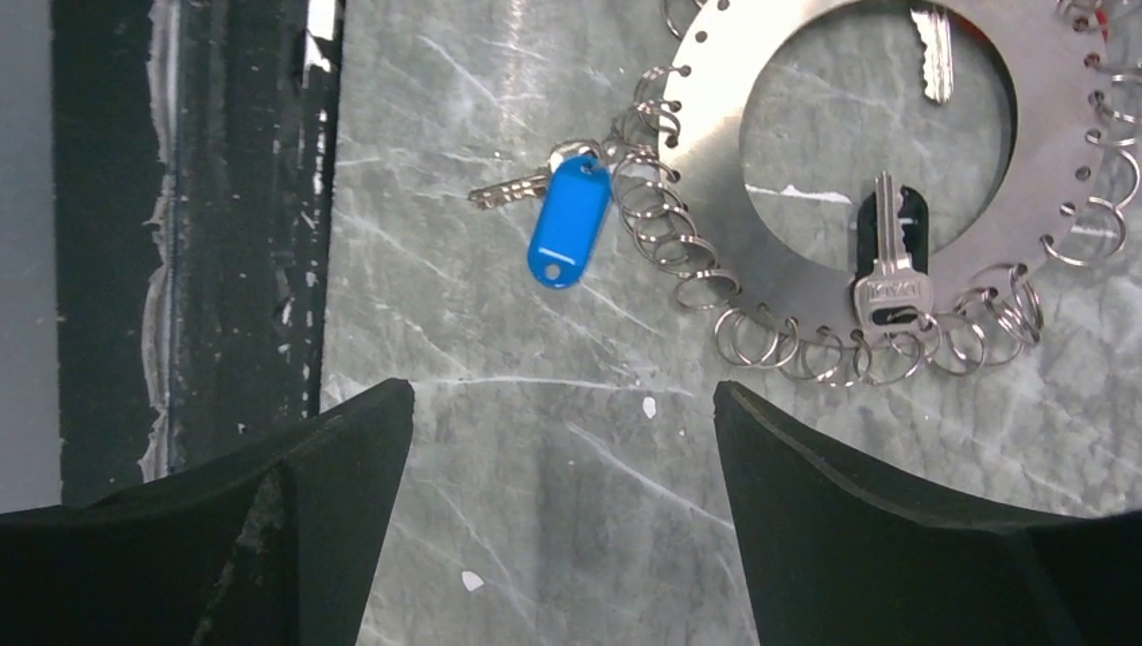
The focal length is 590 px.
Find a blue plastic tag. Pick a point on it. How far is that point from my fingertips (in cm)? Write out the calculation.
Where the fingertips would meet: pixel (558, 393), depth ≈ 14.9 cm
Blue plastic tag: pixel (577, 201), depth ≈ 20.9 cm
Ahead = object depth − fingertip depth = 20.9 − 14.9 = 6.0 cm
Right of the fingertips ≈ 0.4 cm
Down from the fingertips ≈ -6.1 cm
Straight-line distance = √(ahead² + right² + down²) = √(6.0² + 0.4² + (-6.1)²) = 8.6 cm
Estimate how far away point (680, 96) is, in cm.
19.3
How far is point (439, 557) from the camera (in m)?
0.243
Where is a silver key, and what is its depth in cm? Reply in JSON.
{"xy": [893, 295], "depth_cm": 19.4}
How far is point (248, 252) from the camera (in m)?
0.234
